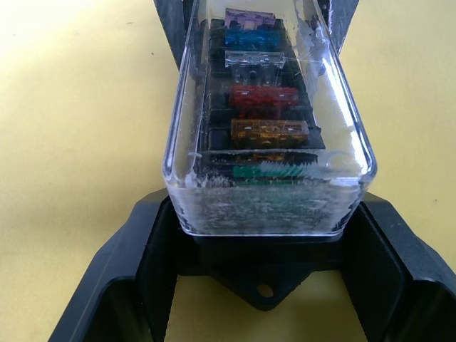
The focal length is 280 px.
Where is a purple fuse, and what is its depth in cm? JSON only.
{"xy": [239, 19], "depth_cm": 9.2}
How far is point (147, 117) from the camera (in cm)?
13.3
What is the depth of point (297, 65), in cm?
8.1
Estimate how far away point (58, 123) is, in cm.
13.5
